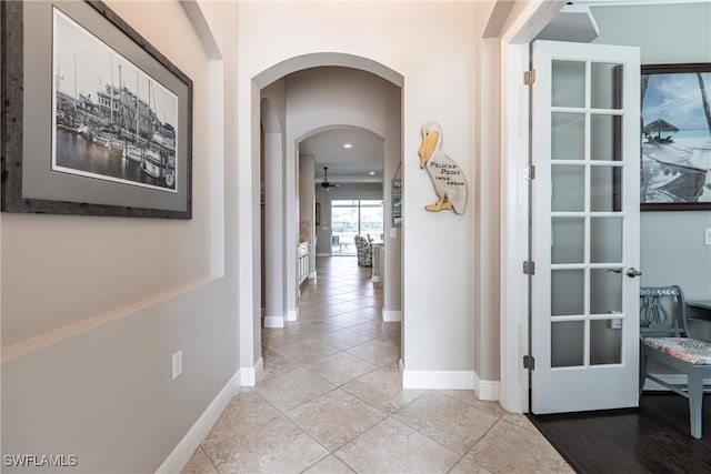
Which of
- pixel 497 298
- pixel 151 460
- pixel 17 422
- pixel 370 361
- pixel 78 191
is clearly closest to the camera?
pixel 17 422

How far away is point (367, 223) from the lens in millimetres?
13008

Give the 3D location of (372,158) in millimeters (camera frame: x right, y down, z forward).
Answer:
(444, -2036, 7793)

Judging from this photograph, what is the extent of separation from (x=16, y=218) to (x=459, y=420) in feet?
7.34

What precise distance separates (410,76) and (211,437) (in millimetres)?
2654

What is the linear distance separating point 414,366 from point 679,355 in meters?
1.57

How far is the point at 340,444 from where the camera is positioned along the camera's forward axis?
1.65 meters

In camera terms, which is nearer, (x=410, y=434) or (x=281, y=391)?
(x=410, y=434)

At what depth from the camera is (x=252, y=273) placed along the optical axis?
2.32m

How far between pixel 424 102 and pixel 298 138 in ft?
6.40

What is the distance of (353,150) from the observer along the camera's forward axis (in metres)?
6.92

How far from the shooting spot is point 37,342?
33.5 inches

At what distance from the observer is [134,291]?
1289 millimetres

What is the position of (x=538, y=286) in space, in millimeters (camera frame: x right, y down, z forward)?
(1167, 319, 1929)

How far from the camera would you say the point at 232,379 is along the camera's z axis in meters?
2.14

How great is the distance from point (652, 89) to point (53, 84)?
133 inches

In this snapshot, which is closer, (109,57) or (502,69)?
(109,57)

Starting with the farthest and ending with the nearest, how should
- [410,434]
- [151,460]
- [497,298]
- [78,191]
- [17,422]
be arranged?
[497,298] > [410,434] > [151,460] > [78,191] > [17,422]

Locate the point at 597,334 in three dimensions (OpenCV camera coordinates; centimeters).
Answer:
(161, 65, 201)

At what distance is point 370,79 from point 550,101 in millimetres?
2215

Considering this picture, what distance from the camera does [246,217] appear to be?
2.29 meters

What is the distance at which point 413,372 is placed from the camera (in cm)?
224
